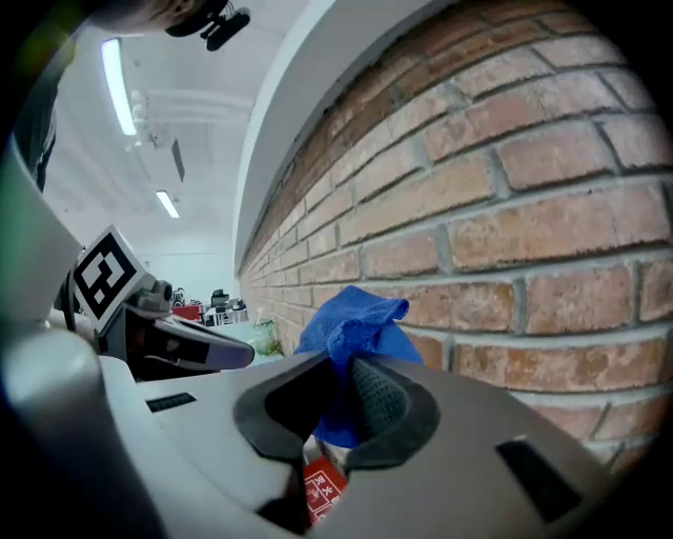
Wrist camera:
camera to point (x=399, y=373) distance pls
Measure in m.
0.069 metres.
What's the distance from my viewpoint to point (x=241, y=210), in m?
0.658 metres.
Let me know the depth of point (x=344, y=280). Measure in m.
0.280 metres.
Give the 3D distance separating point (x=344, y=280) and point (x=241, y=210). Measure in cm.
68.1 centimetres.
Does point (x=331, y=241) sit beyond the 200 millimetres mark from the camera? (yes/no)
Yes.
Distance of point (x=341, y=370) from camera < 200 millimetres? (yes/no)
Yes.
